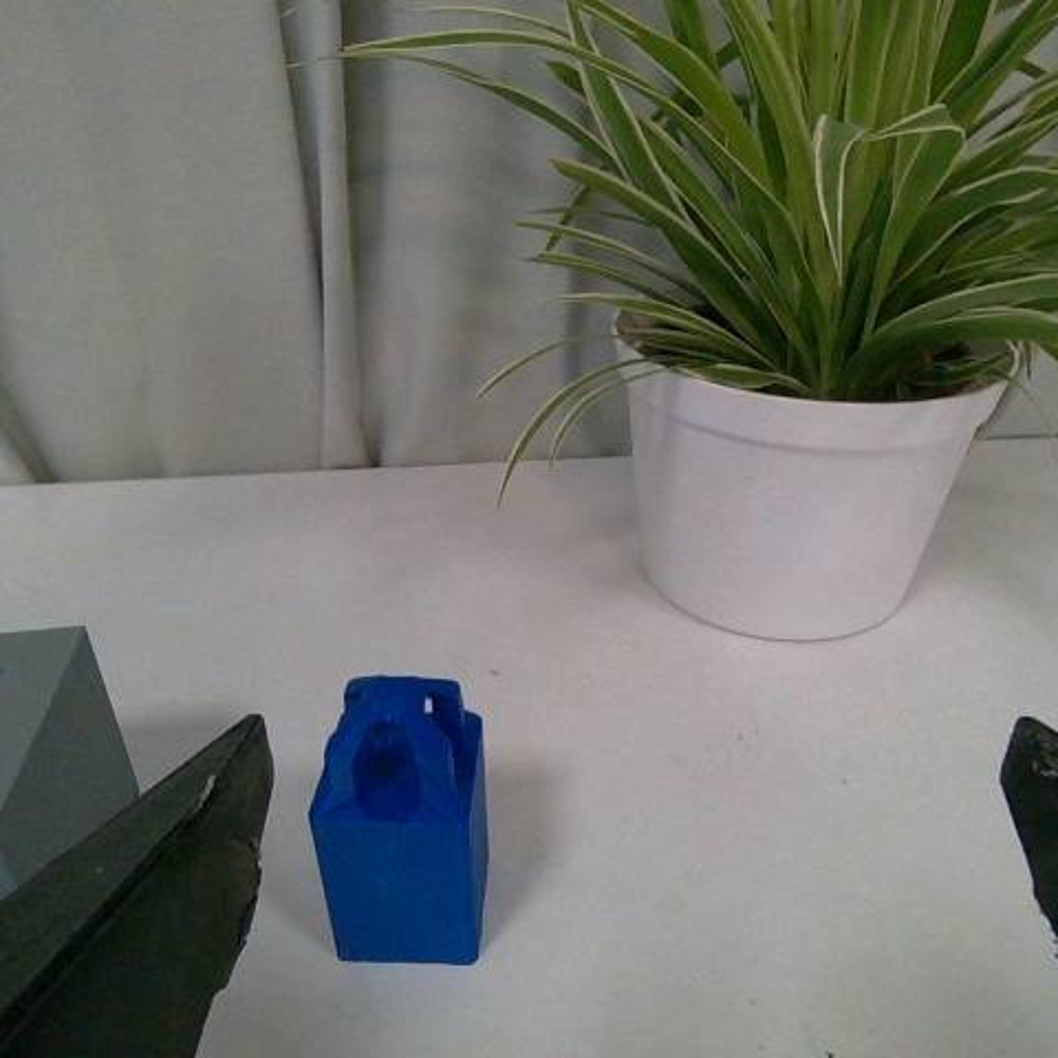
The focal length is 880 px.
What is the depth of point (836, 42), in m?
0.345
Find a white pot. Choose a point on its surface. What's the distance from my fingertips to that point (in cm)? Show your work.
Where the fingertips would meet: pixel (616, 736), depth ≈ 10.0 cm
White pot: pixel (801, 508), depth ≈ 37.6 cm
Ahead = object depth - fingertip depth = 37.6 - 10.0 = 27.6 cm
Right of the fingertips ≈ 10.1 cm
Down from the fingertips ≈ -3.6 cm
Straight-line distance = sqrt(ahead^2 + right^2 + down^2) = sqrt(27.6^2 + 10.1^2 + (-3.6)^2) = 29.6 cm
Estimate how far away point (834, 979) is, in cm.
27.8
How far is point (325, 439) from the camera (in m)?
0.576
